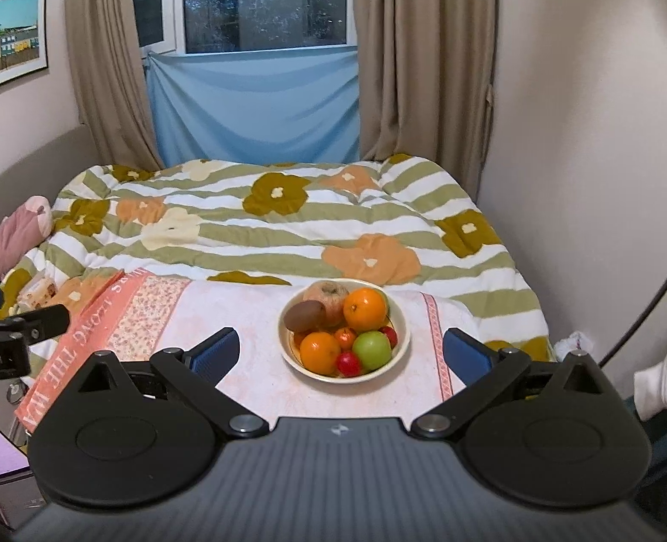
The spot at [130, 388] or the spot at [187, 203], which one's closer? the spot at [130, 388]
Tell me the distance between the camera and the spot at [260, 196]. Use centimeters. No need to be exact. 115 cm
Find the real distance, not the image one, between the spot at [187, 203] and the spot at [275, 243]. Use centimeters. No need to be exact. 46 cm
Tell me the distance between the camera and the spot at [281, 408]. Use centimeters. No need to be exact. 39 cm
At what distance from the camera does the spot at [275, 243] appear? Use centimeters. No need to be exact. 97 cm
does the camera sit more than 71 cm from the spot at [451, 116]
Return a boolean. true
Not the pixel distance, the real one: how far is the spot at [470, 108] from the spot at [260, 196]? Use centimeters. No need to be exact. 105 cm
